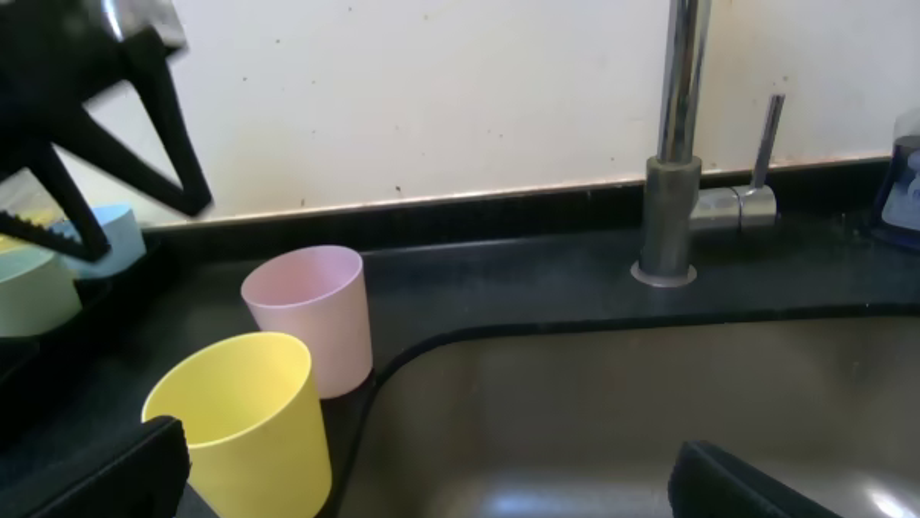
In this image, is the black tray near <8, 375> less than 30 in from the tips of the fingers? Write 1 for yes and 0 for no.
1
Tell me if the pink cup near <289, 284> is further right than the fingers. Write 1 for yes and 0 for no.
0
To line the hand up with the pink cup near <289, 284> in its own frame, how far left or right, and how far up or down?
left: 3.9 in / down: 3.5 in
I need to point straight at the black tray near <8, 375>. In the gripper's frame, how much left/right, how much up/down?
left: 11.6 in / down: 5.7 in
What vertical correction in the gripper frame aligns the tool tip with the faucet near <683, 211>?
down: 2.1 in
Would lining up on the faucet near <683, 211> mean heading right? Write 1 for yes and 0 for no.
1
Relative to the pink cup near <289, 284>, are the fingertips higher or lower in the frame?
lower
